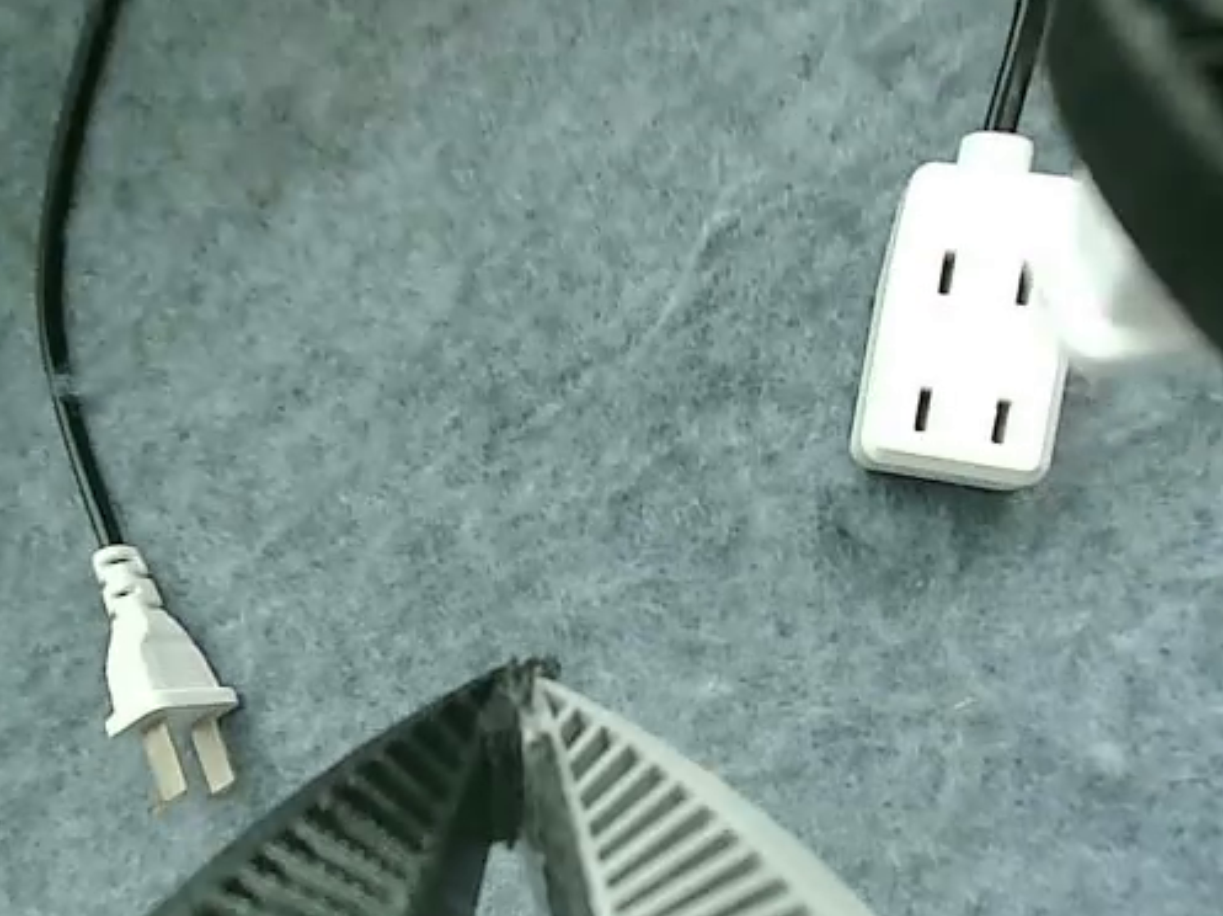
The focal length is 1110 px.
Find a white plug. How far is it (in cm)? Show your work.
Pixel: (963, 375)
Opposite edges: (945, 482), (1005, 135)
Apparent span = √((1005 - 945)² + (482 - 135)²) = 352 px
Physical span ≈ 5.7 cm
Depth = focal length × physical span / apparent span = 1110 × 5.7 / 352 = 18.0 cm
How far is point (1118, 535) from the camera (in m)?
0.188
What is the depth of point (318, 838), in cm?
9.7
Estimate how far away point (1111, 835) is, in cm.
18.6
